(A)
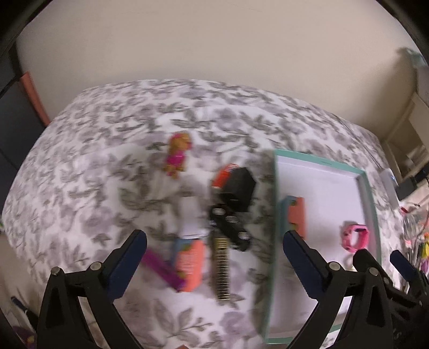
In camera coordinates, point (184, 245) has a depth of 19 cm.
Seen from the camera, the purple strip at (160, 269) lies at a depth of 17 cm.
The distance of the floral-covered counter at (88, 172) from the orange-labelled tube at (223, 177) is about 27 cm.
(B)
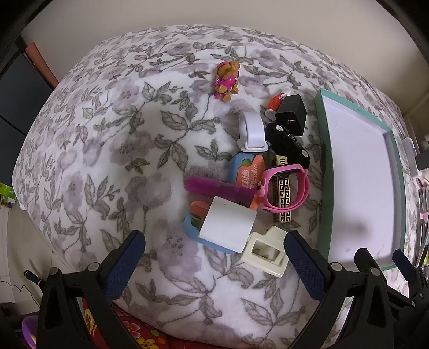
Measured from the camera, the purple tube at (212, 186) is 18 cm away.
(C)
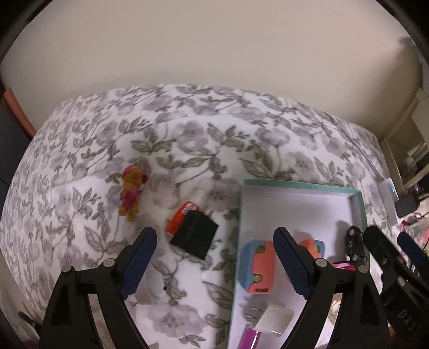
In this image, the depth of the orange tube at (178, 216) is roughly 21 cm.
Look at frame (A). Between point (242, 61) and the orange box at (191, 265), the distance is 50 cm.
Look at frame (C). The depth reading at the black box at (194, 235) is 18 cm.
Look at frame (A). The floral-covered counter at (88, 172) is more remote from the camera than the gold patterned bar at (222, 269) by 9 cm.
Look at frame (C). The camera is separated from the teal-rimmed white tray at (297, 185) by 22 cm.
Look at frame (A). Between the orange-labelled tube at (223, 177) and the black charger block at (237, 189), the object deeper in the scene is the orange-labelled tube.
